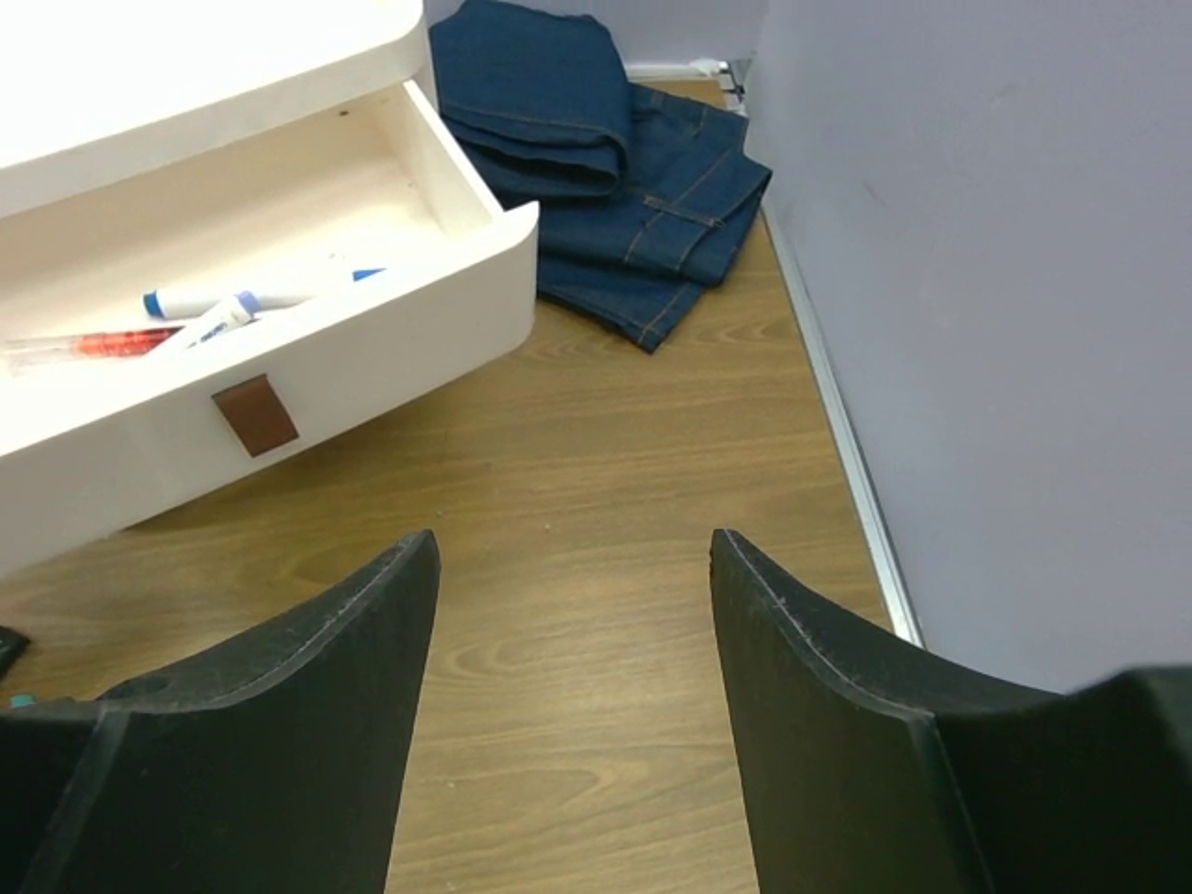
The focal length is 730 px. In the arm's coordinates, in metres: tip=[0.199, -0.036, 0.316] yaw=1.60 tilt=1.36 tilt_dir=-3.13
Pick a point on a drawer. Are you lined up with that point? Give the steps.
Drawer: pixel (108, 442)
Spot straight below the gripper: (555, 733)
Offset right in the image ≈ -0.161 m
Offset up in the image ≈ 0.070 m
Image right, in the arm's axes = (cos(yaw), sin(yaw)) = (cos(1.60), sin(1.60)) = (-0.029, 1.000)
Image up, in the arm's axes = (-sin(yaw), cos(yaw)) = (-1.000, -0.029)
Move = offset right × image right + offset up × image up = -0.161 × (-0.029, 1.000) + 0.070 × (-1.000, -0.029) = (-0.065, -0.163) m
Goal = tip + move = (0.199, -0.036) + (-0.065, -0.163) = (0.134, -0.199) m
Distance to move = √((-0.065)² + (-0.163)²) = 0.175 m
Lined up (within 0.02 m)? 0.175 ≥ 0.02, so no
